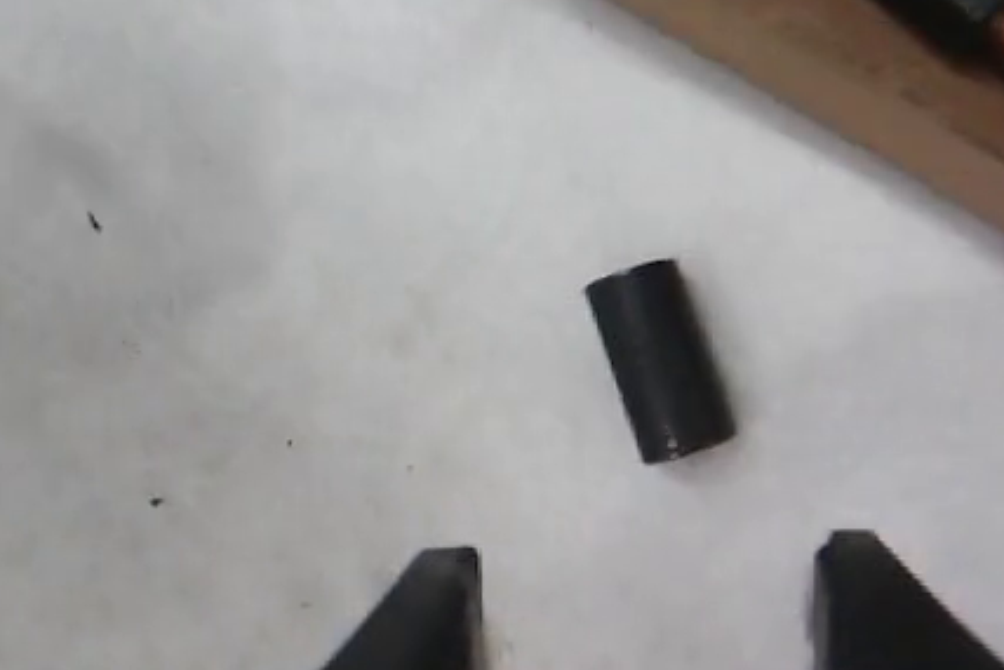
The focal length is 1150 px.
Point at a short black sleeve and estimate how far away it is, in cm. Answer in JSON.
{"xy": [659, 360], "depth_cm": 19.9}
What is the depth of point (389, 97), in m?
0.211
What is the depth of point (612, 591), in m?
0.204
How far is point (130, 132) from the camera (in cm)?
21.8
